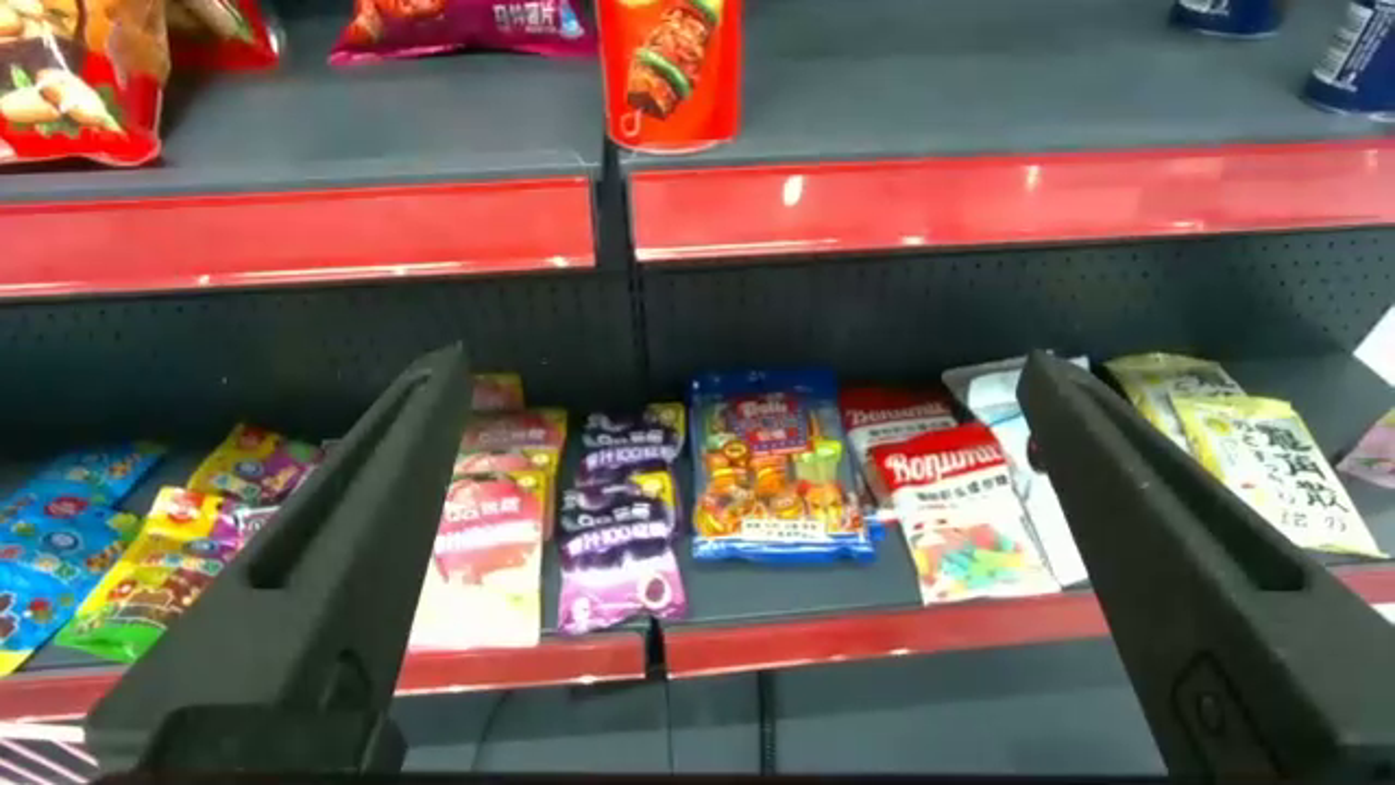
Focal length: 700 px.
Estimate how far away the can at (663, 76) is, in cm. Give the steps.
Real size ≈ 6.3 cm
Edge pixels: (602, 76), (740, 76)
Size in pixels = 740 - 602 = 138 px
Distance = focal length × real size / size in pixels = 700 × 6.3 / 138 = 32.0 cm
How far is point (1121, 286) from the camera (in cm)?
76.8
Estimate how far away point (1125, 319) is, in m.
0.799
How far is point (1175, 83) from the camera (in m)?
0.384
